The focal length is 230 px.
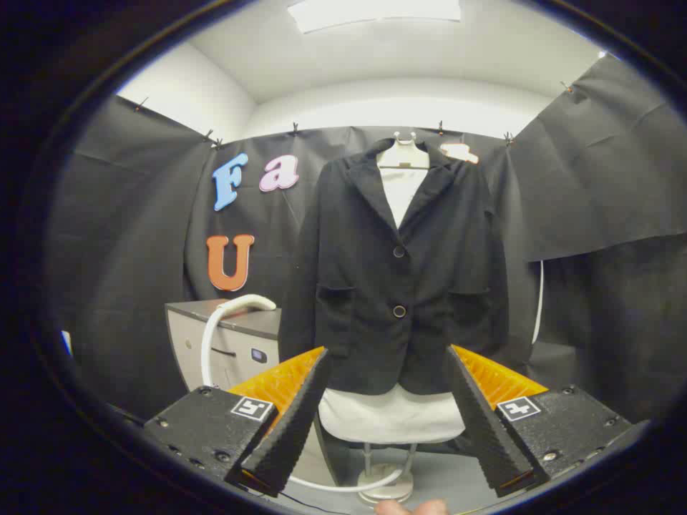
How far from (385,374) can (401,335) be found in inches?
3.58

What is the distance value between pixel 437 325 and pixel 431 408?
0.212 metres

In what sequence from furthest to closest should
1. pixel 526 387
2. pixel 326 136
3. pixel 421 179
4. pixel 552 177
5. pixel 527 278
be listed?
pixel 326 136 → pixel 527 278 → pixel 552 177 → pixel 421 179 → pixel 526 387

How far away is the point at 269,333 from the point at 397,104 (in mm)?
1460

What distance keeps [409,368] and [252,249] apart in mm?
904

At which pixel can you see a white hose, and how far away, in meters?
(256, 302), 0.694 meters

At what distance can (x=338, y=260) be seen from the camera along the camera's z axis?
0.439m

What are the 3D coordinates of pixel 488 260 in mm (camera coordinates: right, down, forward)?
(289, 7, 399)

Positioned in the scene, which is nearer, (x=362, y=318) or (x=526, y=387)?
(x=526, y=387)

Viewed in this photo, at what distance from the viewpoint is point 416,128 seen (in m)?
0.994

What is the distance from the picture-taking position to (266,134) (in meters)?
1.205

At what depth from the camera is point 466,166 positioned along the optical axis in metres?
0.469

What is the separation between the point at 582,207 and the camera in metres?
0.401

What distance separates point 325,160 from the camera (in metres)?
1.012

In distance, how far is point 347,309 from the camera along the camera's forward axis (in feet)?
1.353

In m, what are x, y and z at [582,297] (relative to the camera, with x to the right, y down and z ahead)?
(0.815, 0.162, 0.454)

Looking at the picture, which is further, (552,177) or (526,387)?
(552,177)

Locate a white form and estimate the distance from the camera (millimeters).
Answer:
(392,415), 346 millimeters

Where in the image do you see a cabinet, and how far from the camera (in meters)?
(231, 343), 0.464 meters

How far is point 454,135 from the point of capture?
95.9 centimetres

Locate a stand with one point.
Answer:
(388, 492)
